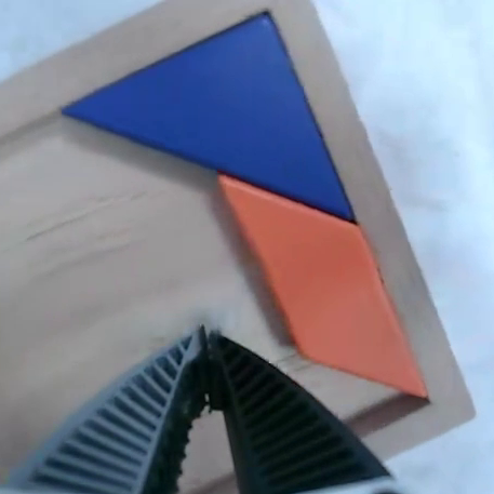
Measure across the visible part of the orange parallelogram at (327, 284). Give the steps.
Actual span ≈ 2.6 cm
Endpoints: (278, 308), (376, 261)
Span in the image = √((376 - 278)² + (308 - 261)²) = 109 px
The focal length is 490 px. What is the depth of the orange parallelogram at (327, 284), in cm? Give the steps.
Depth = focal length · actual span / span in the image = 490 · 2.6 / 109 = 11.7 cm
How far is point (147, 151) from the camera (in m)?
0.12
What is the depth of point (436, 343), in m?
0.13
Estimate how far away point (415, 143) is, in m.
0.12
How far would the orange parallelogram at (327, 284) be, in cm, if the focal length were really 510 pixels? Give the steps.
Depth = focal length · actual span / span in the image = 510 · 2.6 / 109 = 12.2 cm
